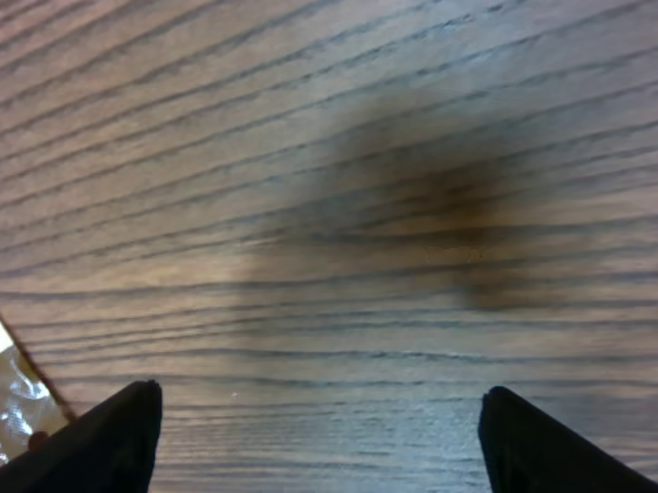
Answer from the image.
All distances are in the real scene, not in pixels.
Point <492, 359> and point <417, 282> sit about 3.0 centimeters from each other.
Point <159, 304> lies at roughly 14.1 centimeters from the camera.
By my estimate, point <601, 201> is 10.9 centimeters from the camera.
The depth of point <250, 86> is 12.1 centimeters.
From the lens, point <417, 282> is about 12.2 centimeters away.
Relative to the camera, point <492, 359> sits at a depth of 12.2 centimeters.
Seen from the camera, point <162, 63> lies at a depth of 12.4 centimeters.
